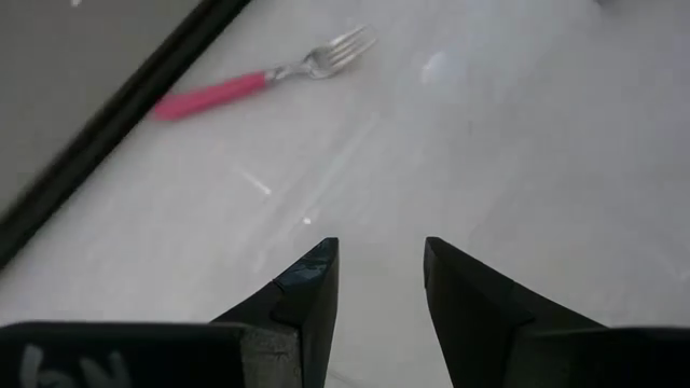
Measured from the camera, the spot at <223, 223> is 28.2 centimetres away.
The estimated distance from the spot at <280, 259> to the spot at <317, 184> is 6.8 centimetres.
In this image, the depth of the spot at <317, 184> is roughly 29.2 centimetres.
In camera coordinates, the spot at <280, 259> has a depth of 28.3 centimetres.
